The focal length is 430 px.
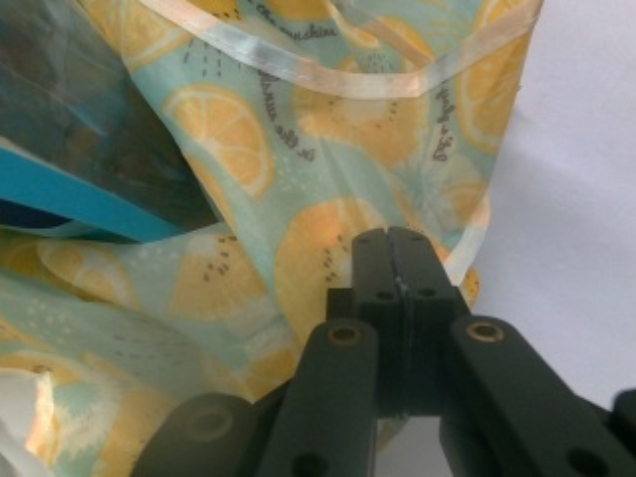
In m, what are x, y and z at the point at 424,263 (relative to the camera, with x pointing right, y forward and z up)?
(0.023, 0.091, -0.005)

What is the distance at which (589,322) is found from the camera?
0.496 ft

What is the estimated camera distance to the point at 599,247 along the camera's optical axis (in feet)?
0.516

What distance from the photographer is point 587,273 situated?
0.156m

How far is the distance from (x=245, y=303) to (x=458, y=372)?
0.047 m

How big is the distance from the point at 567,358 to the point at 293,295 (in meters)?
0.114

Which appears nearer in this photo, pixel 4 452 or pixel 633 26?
pixel 4 452

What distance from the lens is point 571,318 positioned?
0.152 metres

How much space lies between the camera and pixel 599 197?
0.161 meters

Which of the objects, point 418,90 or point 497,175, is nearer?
point 418,90

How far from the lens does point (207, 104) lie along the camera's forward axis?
96 millimetres

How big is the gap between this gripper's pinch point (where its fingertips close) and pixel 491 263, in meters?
0.071

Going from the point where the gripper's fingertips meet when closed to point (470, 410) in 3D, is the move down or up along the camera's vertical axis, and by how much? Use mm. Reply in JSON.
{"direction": "down", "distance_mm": 19}

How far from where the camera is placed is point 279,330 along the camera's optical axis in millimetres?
95

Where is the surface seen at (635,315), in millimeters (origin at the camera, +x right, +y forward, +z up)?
(116, 149, -28)

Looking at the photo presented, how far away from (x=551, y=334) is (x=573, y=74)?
111mm

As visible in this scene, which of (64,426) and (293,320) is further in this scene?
(64,426)

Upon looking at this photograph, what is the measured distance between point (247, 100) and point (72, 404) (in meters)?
0.096

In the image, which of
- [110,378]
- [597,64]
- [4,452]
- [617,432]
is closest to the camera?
[617,432]

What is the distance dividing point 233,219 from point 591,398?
13.8cm

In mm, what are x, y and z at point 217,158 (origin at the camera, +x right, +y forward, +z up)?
(-21, 93, 17)

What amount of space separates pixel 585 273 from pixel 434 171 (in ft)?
0.257

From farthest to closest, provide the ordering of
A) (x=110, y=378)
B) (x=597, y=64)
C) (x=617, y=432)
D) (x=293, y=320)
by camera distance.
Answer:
(x=597, y=64) > (x=110, y=378) > (x=293, y=320) > (x=617, y=432)

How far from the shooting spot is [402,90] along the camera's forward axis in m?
0.127

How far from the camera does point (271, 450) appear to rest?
0.049 metres

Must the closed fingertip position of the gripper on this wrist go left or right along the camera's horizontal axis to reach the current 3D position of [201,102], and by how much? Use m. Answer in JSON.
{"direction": "left", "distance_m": 0.042}

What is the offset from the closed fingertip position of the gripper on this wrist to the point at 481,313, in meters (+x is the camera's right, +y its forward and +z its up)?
(0.044, 0.046, -0.022)
